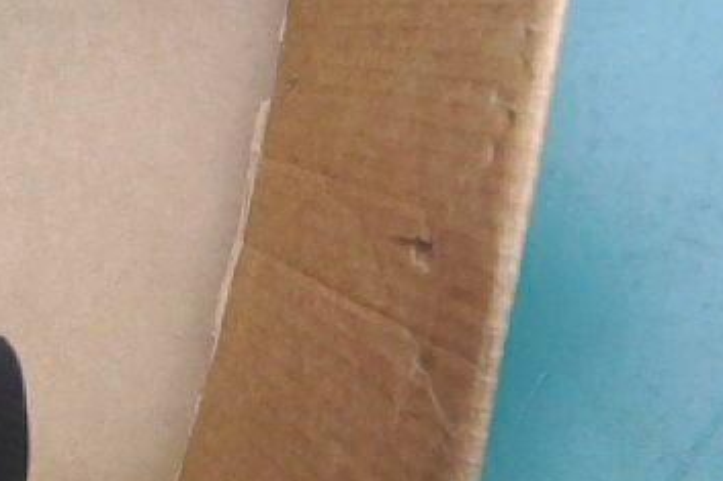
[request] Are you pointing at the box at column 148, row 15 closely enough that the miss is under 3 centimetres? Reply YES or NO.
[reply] NO
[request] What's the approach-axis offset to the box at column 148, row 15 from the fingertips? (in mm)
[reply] 163
